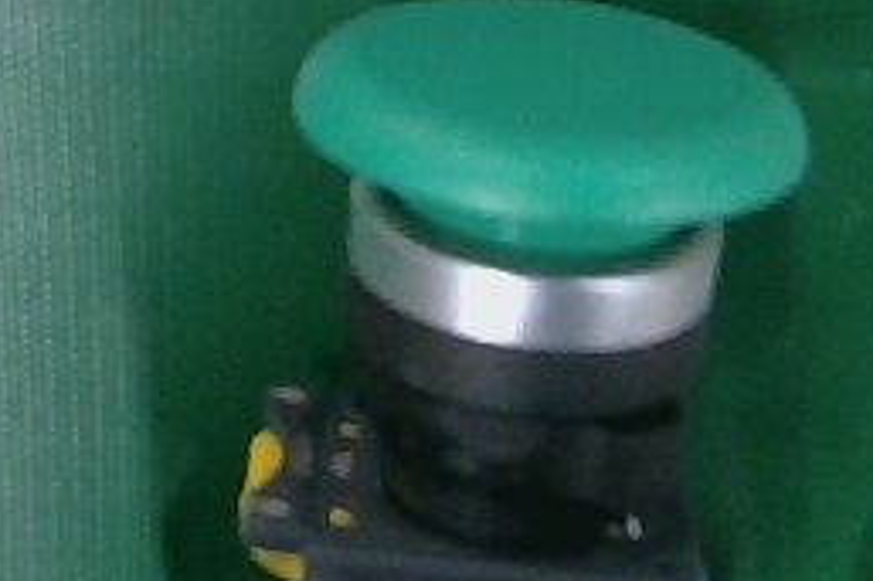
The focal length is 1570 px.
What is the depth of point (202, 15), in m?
0.140
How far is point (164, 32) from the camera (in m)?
0.140
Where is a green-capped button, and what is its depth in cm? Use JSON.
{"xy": [541, 127], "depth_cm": 11.8}
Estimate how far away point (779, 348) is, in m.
0.146
